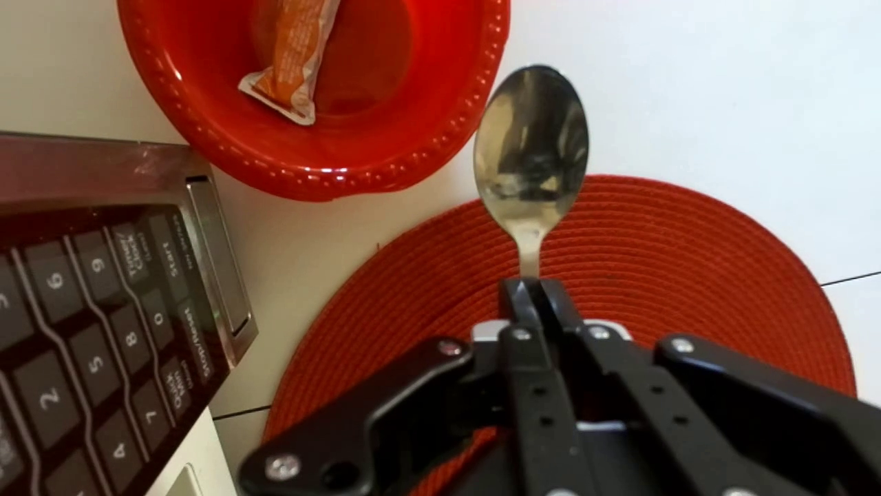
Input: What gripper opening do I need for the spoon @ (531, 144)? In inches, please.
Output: 1.5 in or so.
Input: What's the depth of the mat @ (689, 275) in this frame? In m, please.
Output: I'd estimate 0.286 m.
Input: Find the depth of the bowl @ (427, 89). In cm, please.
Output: Depth: 23.5 cm.
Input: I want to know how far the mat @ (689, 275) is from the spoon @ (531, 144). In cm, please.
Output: I get 17.1 cm.
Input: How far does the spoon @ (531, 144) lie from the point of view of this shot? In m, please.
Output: Maybe 0.165 m.
